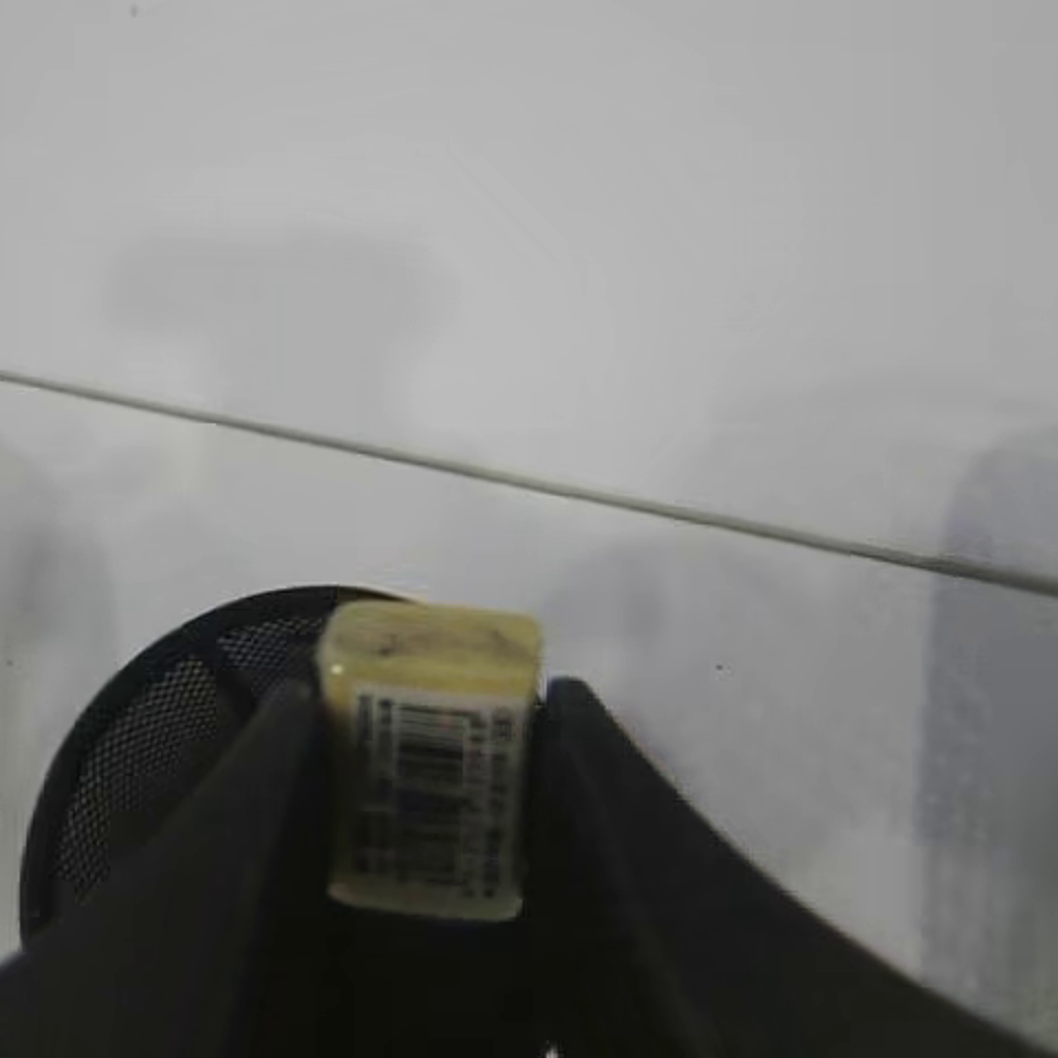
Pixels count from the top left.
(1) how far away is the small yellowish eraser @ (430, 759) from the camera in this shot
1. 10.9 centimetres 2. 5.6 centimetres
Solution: 1
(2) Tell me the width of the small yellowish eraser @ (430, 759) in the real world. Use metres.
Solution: 0.019 metres
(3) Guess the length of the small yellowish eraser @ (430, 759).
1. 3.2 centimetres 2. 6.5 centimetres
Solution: 1
